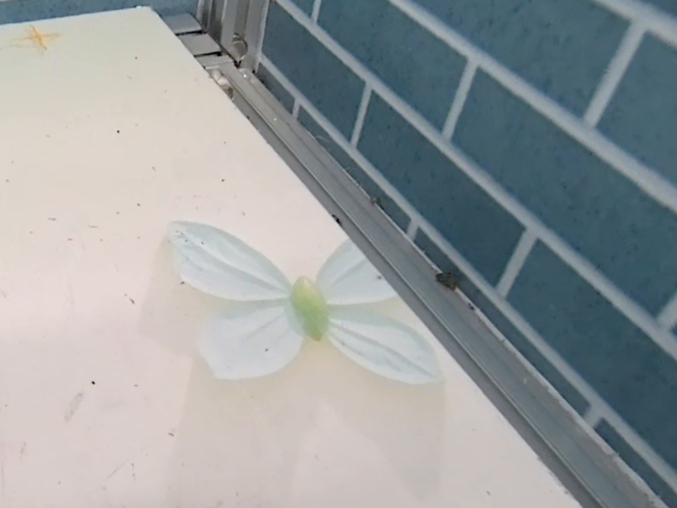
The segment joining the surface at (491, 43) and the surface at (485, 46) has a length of 0.3 cm.
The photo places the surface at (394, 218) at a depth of 42.1 cm.
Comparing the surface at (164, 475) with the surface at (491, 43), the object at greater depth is the surface at (491, 43).
